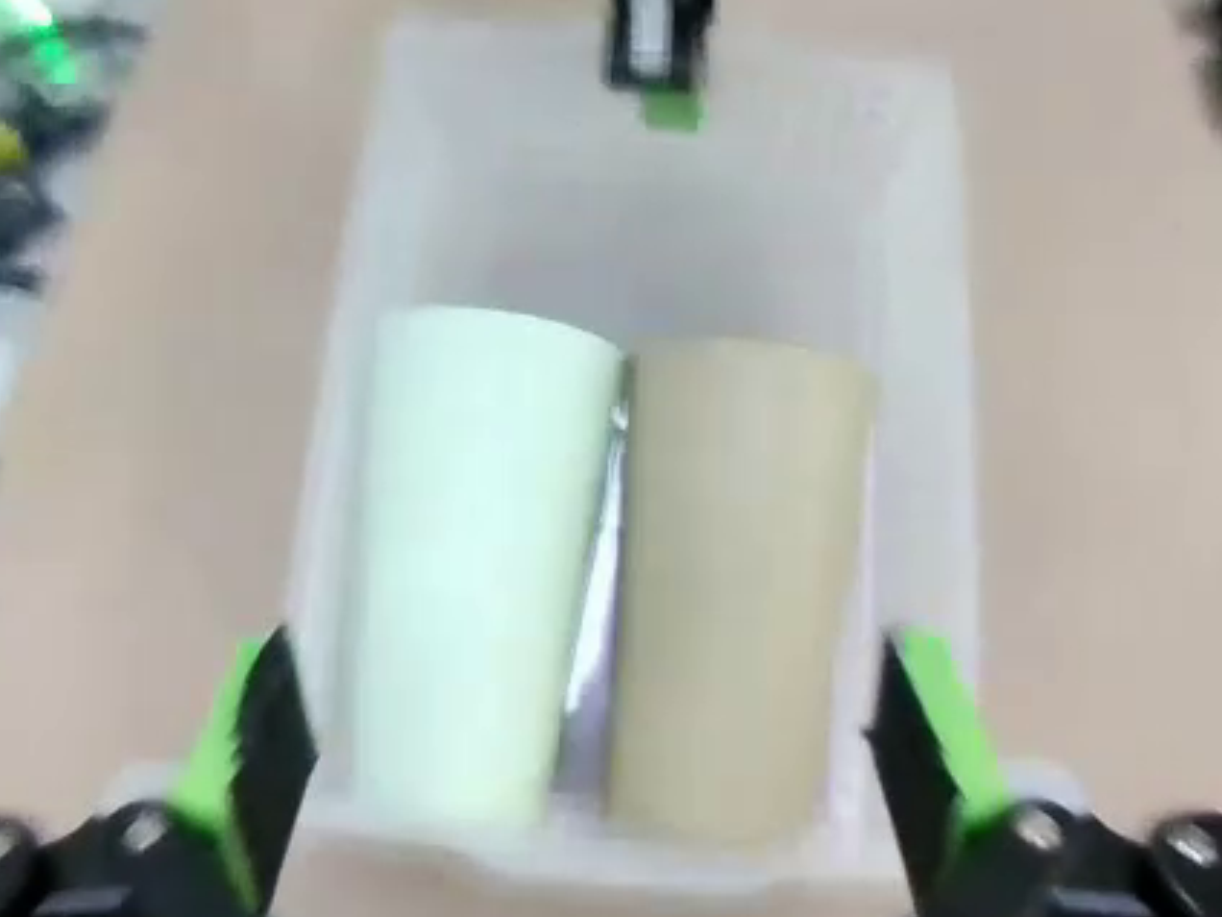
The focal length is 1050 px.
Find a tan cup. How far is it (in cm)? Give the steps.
Location: (745, 431)
Endpoints: (708, 842), (758, 345)
Span in pixels = sqrt((758 - 708)^2 + (842 - 345)^2) = 500 px
Real span: about 14.3 cm
Depth = focal length * real span / span in pixels = 1050 * 14.3 / 500 = 30.0 cm
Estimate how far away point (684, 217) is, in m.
0.467
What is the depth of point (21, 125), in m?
0.631
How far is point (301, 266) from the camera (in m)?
0.450
